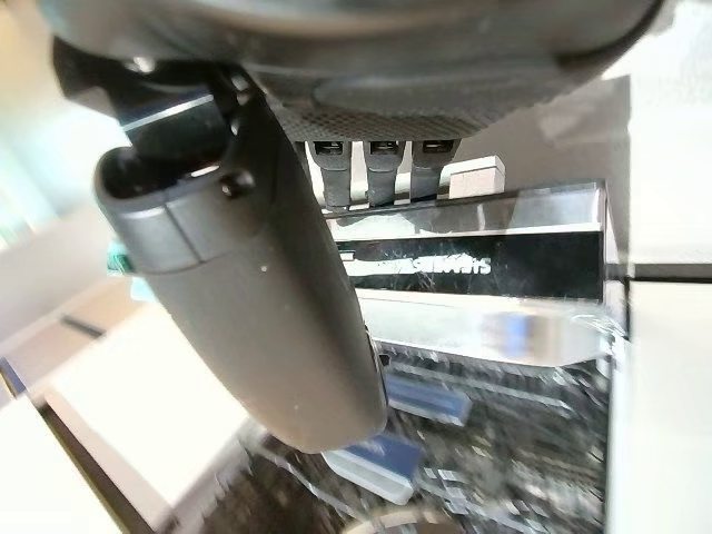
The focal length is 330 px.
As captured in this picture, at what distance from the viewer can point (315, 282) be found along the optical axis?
0.224 ft

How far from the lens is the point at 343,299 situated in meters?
0.076

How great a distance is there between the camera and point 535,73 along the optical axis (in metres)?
0.055

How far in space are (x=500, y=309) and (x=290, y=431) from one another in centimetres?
7.8

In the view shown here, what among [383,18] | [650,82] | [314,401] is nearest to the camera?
[383,18]

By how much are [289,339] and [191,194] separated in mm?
33

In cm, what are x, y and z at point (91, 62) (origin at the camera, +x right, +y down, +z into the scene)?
(-3.9, -3.2, 5.0)

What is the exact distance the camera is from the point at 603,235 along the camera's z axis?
0.323ft

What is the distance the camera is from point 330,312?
73 mm

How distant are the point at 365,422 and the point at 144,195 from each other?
0.076 m

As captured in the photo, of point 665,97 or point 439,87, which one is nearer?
point 439,87

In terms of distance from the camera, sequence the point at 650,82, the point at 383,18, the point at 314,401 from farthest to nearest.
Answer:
the point at 650,82 → the point at 314,401 → the point at 383,18

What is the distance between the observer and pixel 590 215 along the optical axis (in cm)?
10.0

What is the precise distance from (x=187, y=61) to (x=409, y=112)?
39mm

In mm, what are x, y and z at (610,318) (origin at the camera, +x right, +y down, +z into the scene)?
(78, 12, 103)

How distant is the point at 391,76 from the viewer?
0.181 feet

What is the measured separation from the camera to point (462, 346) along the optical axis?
13.2 centimetres

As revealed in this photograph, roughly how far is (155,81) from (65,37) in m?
0.011

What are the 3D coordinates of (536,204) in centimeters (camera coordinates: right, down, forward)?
(6.0, -2.5, 11.1)

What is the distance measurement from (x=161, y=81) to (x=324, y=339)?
0.177 feet

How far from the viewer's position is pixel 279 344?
0.070m

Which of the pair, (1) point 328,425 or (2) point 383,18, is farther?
(1) point 328,425

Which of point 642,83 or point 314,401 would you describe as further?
point 642,83
